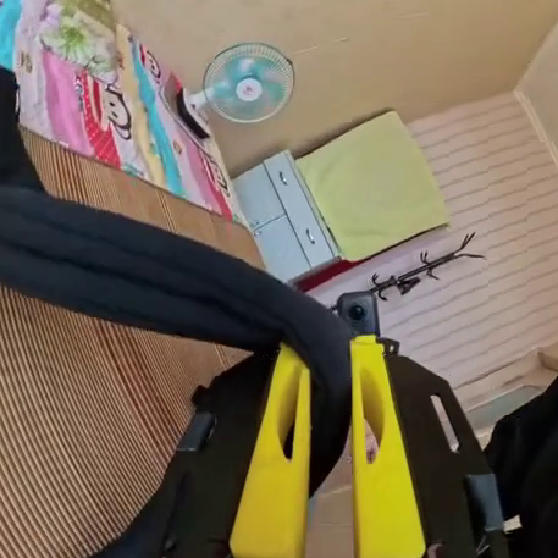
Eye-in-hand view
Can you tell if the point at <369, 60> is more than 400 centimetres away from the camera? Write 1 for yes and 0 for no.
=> 0
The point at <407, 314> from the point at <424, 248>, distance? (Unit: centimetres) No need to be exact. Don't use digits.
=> Sixty-seven centimetres
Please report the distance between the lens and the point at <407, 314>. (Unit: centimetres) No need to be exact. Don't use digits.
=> Three hundred twenty centimetres
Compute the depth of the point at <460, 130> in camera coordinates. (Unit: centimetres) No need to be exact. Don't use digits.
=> Two hundred ninety-nine centimetres
